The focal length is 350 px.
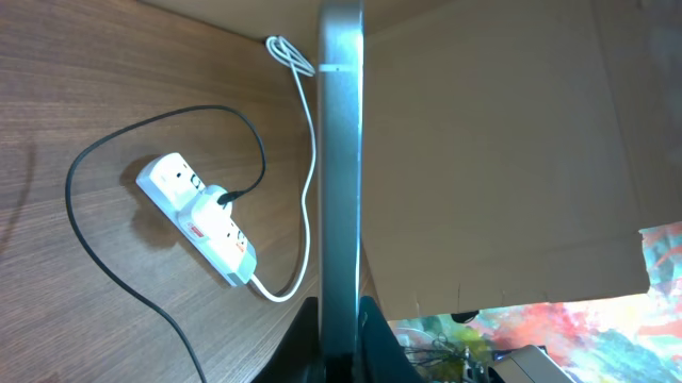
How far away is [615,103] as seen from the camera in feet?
2.419

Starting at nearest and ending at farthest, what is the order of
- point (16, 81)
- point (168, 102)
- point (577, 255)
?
1. point (16, 81)
2. point (168, 102)
3. point (577, 255)

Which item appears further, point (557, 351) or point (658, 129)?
point (557, 351)

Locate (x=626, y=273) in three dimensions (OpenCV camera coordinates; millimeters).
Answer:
(656, 188, 789)

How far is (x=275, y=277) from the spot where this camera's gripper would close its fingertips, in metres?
0.525

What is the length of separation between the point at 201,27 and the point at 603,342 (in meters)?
2.730

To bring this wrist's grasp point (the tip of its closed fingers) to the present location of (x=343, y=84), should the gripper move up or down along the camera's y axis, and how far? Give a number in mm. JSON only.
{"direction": "up", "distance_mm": 53}

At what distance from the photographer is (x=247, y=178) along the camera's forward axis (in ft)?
1.917

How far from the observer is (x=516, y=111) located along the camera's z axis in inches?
31.31

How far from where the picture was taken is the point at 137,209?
0.390 metres

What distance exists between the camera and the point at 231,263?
47.1 centimetres

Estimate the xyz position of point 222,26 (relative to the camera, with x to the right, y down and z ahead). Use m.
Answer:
(-0.213, -0.297, 0.612)

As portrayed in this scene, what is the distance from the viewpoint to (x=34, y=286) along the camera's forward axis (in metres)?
0.289

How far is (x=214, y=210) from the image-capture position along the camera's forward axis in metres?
0.417

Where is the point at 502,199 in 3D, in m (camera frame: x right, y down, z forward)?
(0.390, 0.017, 0.837)

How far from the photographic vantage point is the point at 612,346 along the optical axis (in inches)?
83.77

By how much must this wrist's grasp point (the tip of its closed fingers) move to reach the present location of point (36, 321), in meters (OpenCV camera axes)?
(-0.254, 0.074, 0.190)

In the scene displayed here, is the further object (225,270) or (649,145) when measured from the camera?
(649,145)

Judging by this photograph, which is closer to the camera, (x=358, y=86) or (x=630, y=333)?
(x=358, y=86)

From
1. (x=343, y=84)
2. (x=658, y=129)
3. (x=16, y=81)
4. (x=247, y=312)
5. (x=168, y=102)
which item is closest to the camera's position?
(x=343, y=84)

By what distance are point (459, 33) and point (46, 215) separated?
83.4 centimetres

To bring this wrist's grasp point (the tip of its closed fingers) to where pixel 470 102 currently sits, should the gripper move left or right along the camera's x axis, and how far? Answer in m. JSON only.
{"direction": "right", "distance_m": 0.308}

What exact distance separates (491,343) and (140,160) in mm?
2563

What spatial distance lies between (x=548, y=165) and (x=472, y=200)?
185mm

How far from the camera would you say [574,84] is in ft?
2.472

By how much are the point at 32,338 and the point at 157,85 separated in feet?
1.031

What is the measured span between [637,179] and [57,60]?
40.42 inches
